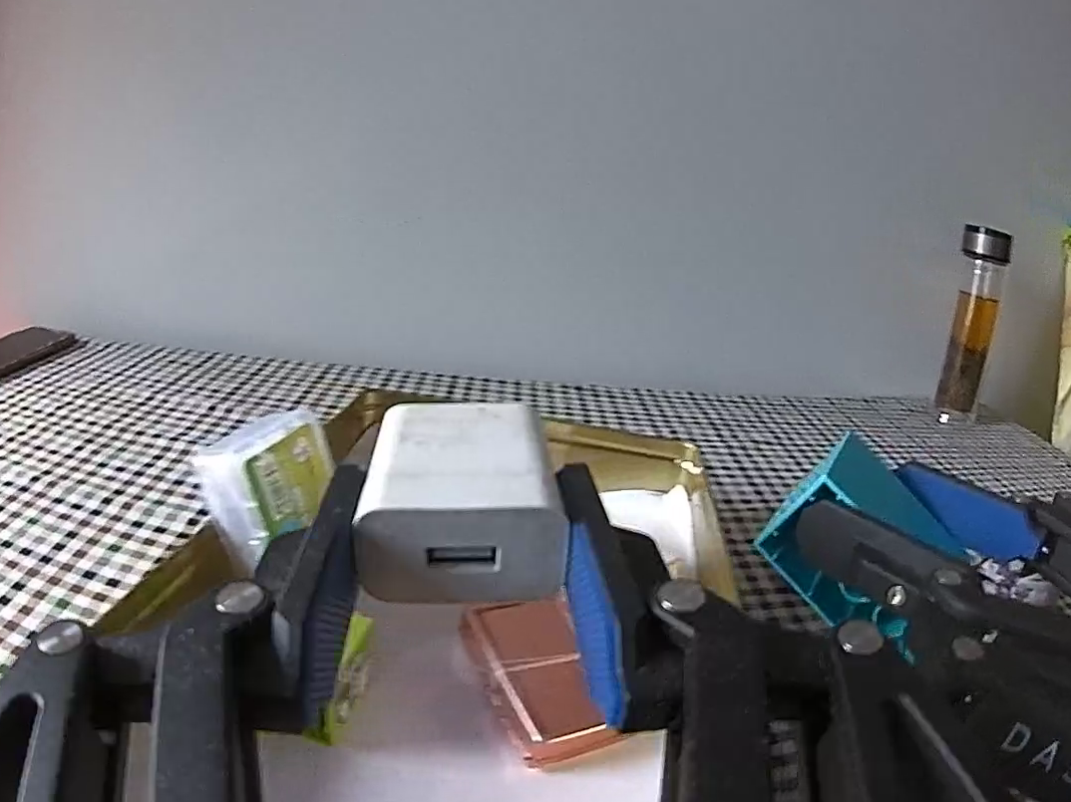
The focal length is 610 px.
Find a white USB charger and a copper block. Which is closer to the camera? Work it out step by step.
White USB charger: pixel (454, 509), depth ≈ 9.8 cm
Copper block: pixel (538, 678), depth ≈ 18.3 cm
Comparison: 9.8 < 18.3
Closer to the camera: white USB charger
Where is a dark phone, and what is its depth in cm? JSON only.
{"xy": [0, 360], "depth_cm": 43.1}
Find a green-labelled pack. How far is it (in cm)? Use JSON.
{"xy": [269, 484], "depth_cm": 20.3}
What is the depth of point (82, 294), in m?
0.55
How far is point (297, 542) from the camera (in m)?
0.10
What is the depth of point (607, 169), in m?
0.52
